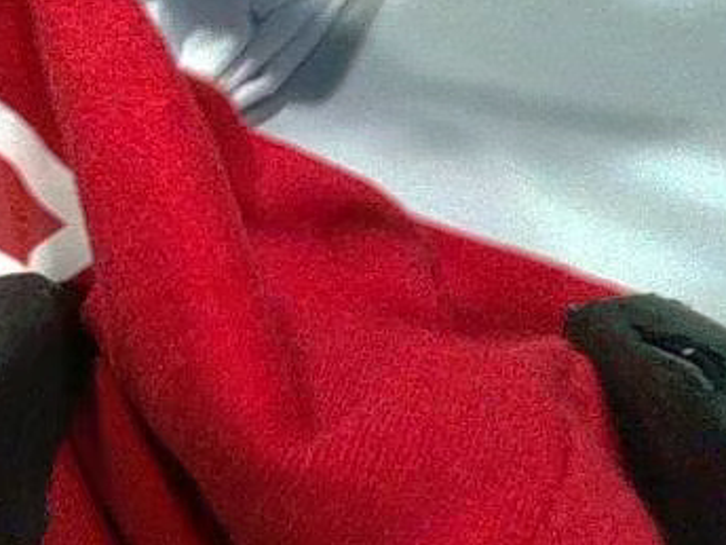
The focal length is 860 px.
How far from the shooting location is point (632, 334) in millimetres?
91

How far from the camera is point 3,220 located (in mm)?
104

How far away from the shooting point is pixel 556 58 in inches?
8.33

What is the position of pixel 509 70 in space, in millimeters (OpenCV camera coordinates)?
(34, -48, 210)

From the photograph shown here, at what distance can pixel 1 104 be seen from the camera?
105 mm

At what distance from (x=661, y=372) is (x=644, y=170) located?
111 millimetres

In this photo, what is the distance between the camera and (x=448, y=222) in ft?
0.578

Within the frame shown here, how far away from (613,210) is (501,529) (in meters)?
0.124

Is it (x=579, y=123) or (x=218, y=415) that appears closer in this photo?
(x=218, y=415)

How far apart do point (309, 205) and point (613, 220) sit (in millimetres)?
69

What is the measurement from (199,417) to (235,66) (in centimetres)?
14.6

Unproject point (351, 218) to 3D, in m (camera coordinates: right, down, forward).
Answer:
(-0.002, -0.009, 0.140)

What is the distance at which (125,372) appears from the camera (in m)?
0.083

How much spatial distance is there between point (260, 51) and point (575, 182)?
82 millimetres

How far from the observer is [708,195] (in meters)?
0.179

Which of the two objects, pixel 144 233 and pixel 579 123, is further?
pixel 579 123

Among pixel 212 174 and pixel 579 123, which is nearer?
pixel 212 174

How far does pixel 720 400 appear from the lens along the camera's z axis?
0.249 feet

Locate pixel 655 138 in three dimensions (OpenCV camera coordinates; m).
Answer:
(0.061, -0.028, 0.191)

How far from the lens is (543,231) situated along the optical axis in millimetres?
174

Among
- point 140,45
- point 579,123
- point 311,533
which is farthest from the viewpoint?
point 579,123

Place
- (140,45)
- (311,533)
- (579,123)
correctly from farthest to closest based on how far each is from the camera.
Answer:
(579,123)
(140,45)
(311,533)

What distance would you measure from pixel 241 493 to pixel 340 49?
0.558 ft
